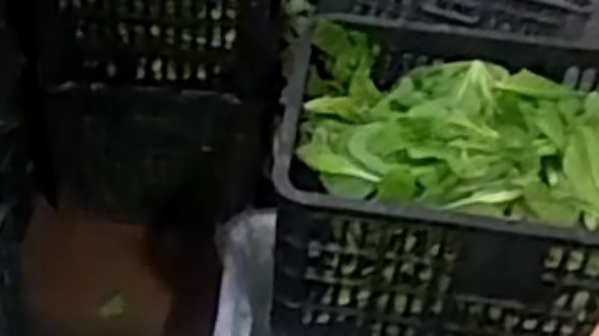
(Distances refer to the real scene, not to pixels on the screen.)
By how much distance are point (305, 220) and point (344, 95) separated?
0.229 meters

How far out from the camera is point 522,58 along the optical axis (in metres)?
1.258

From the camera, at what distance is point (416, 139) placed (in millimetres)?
1157

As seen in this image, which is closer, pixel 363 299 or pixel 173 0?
pixel 363 299

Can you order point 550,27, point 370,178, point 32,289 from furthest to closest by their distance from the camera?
point 32,289 → point 550,27 → point 370,178

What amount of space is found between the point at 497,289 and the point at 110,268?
1.884ft

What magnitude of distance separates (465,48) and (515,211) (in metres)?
0.231

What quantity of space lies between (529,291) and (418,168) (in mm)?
173

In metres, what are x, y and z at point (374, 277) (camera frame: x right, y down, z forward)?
(0.080, 0.119, 1.134)

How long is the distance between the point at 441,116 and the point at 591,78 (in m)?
0.207

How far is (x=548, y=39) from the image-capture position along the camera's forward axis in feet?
4.180

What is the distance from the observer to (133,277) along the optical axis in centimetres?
145.0

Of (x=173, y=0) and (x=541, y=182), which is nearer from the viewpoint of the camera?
(x=541, y=182)

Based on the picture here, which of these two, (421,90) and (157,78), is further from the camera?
(157,78)

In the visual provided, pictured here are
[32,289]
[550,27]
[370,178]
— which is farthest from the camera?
[32,289]

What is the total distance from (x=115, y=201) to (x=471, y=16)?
2.013 feet

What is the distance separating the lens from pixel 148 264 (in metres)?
1.458

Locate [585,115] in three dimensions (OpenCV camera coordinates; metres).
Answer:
(0.323, -0.061, 1.198)

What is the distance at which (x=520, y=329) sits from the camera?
1.169 meters

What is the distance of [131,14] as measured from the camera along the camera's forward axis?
4.271 feet

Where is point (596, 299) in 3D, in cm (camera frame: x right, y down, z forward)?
(31.0, 13.8, 112.2)

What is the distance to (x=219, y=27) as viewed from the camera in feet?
4.301

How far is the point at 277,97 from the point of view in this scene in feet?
4.672
